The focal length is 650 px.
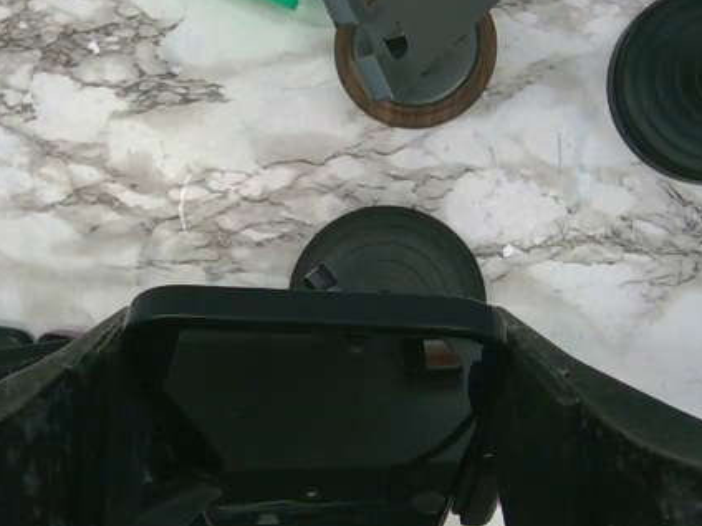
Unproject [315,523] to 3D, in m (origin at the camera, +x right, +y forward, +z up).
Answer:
(-0.010, 0.189, -0.075)

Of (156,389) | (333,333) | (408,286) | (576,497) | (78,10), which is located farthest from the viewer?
(78,10)

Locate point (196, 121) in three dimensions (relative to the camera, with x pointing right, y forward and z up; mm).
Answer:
(-94, 388, 86)

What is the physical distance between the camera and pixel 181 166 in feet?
1.276

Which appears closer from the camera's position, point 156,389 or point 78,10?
point 156,389

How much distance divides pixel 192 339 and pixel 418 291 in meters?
0.254

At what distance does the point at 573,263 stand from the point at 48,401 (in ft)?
1.078

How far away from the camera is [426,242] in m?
0.366

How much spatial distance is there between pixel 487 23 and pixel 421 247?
13.4cm

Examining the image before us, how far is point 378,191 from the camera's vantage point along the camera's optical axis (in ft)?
1.248

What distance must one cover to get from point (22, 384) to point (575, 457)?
0.262 ft

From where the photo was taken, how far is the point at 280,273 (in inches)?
15.18

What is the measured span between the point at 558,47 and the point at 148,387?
0.325 metres

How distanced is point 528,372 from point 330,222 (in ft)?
0.912

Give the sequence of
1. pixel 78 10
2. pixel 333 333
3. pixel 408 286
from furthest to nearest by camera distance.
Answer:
pixel 78 10, pixel 408 286, pixel 333 333

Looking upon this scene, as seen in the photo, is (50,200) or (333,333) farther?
(50,200)

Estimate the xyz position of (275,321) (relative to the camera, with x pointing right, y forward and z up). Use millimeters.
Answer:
(-13, 109, -10)

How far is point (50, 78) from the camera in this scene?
39.5 centimetres

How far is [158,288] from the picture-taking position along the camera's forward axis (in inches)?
4.50

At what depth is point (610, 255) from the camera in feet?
1.216

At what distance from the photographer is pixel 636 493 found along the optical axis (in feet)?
0.221

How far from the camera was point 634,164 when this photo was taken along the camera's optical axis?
1.210 feet

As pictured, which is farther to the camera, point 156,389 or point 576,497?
point 156,389
